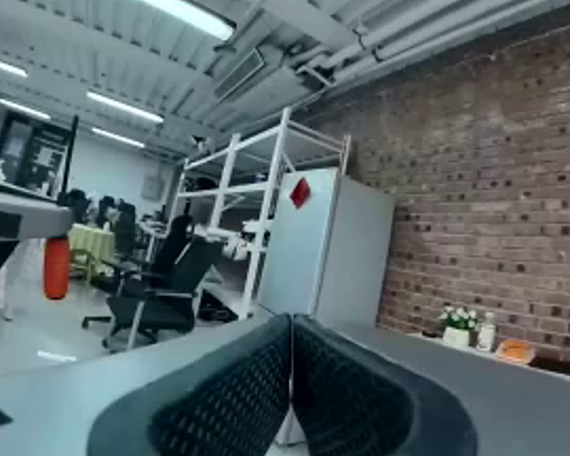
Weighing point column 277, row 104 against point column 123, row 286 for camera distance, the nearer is point column 123, row 286.
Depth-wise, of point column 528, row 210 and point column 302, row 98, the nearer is point column 528, row 210.
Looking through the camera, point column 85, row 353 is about 6.8 feet away.
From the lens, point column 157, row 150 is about 16.5 feet away.
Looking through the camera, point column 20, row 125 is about 14.5 feet away.
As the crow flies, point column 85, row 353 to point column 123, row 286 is 1.8 feet.
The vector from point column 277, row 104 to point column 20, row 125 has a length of 15.2 feet.
